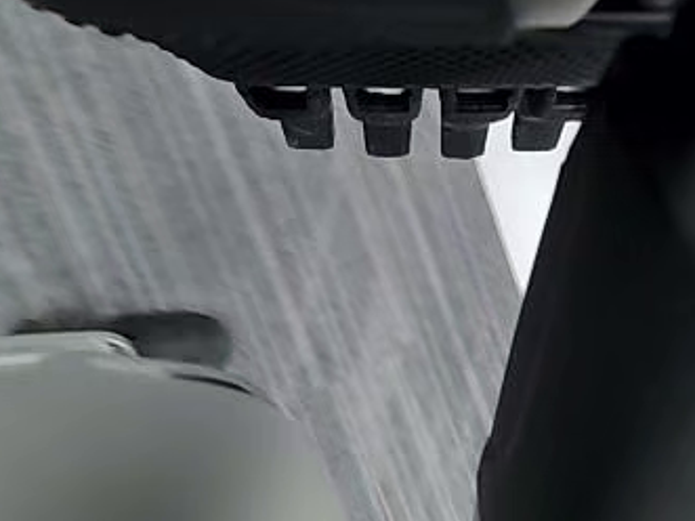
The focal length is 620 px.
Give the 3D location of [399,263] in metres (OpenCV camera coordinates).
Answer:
(0.061, 0.003, 0.715)

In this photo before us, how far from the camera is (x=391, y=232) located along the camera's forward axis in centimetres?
71.1

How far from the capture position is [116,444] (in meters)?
0.183

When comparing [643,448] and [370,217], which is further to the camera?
[370,217]

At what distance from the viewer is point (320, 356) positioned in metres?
0.684

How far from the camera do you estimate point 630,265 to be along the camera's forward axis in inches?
1.95

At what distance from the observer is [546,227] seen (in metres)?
0.066

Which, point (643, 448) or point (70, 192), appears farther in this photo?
point (70, 192)

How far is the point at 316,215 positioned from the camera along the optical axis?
68.0 cm

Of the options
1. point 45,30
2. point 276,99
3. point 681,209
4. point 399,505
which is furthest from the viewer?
point 399,505

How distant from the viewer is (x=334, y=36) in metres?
0.066

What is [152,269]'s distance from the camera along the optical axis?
2.053ft

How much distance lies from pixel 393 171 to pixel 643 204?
671 millimetres

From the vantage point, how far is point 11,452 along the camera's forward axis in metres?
0.149

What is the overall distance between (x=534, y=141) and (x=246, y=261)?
55.1 cm

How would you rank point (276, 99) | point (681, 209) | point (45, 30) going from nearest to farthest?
point (681, 209)
point (276, 99)
point (45, 30)

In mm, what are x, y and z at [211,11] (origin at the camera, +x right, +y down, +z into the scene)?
(-13, -24, 62)

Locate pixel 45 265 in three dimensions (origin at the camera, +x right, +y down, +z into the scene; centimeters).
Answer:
(-26.8, 0.4, 59.5)

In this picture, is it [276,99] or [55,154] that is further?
[55,154]

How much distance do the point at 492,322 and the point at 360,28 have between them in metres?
0.726

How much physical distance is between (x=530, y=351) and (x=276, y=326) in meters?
0.611

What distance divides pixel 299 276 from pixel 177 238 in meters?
0.128

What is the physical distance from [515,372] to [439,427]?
69.6 cm
